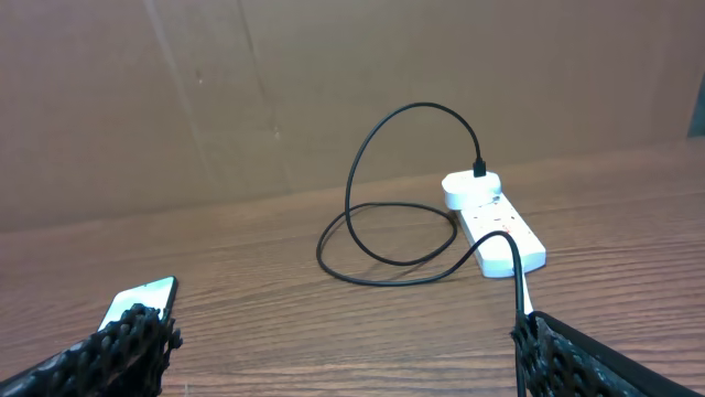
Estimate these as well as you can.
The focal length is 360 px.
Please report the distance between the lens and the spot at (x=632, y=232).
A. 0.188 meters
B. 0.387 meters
B
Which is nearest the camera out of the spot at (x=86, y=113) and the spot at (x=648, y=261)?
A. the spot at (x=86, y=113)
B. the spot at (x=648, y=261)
B
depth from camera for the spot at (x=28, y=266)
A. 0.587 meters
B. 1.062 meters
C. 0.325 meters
A
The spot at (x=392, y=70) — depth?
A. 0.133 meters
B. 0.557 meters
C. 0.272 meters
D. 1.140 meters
B
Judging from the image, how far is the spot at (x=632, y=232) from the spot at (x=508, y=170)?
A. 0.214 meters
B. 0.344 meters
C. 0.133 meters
A
